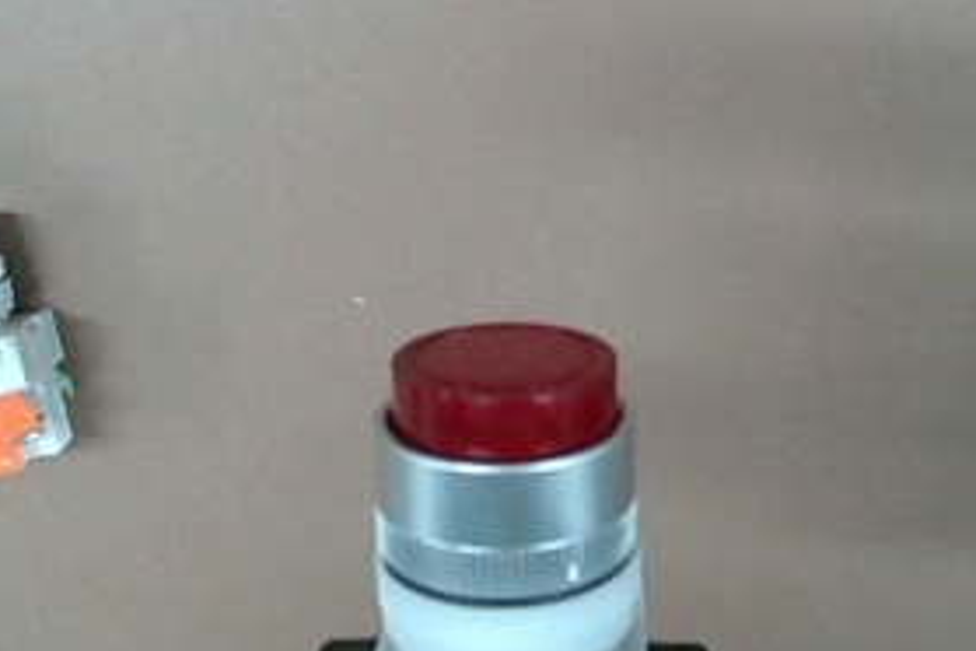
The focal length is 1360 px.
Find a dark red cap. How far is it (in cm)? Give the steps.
Position in the image: (508, 390)
Opposite edges: (393, 393), (617, 393)
Size in pixels = 617 − 393 = 224 px
Physical size ≈ 2.2 cm
Distance from the camera = focal length × physical size / size in pixels = 1360 × 2.2 / 224 = 13.4 cm
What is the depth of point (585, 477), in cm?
13.3
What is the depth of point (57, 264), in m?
0.352
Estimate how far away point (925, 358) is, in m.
0.372
